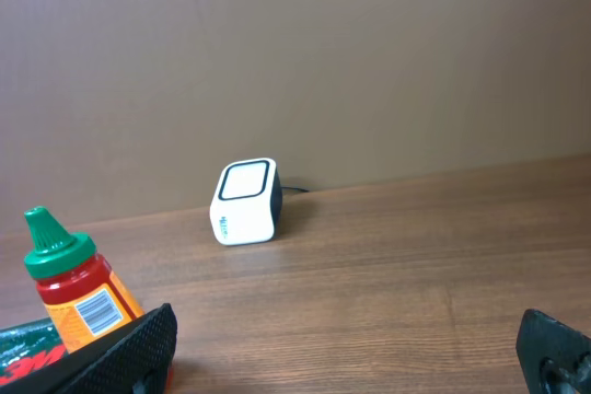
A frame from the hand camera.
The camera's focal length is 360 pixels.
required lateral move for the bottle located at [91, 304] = left
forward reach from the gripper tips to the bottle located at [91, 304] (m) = 0.054
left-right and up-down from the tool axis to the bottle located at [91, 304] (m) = left: 0.118, down: 0.042
